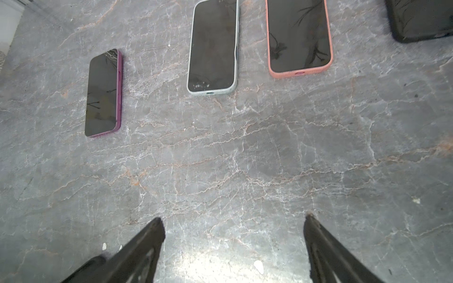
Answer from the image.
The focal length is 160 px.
Prompt: If the purple-cased phone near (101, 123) is the target, which direction of camera turn would worsen the aim, left or right?
A) right
B) left
Response: A

Prompt: Sweeping right in the camera image, does the gripper travel toward or away from the purple-cased phone?
A) away from
B) toward
Response: A

